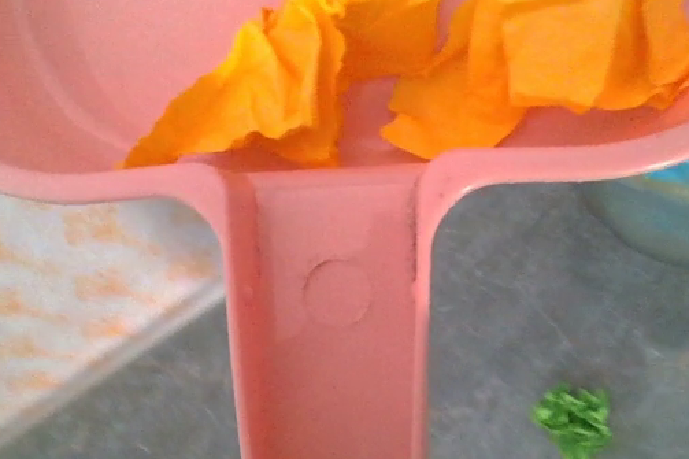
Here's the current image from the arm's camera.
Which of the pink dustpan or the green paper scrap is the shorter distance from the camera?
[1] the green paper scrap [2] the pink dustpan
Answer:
[2]
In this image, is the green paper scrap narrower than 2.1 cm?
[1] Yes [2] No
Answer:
[2]
